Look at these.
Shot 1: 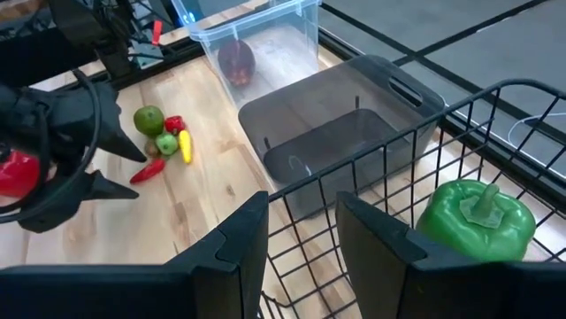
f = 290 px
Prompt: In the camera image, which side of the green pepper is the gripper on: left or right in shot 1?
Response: left

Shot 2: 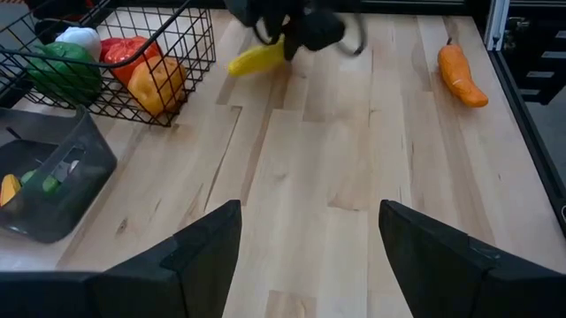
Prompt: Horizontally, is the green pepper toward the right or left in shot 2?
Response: left

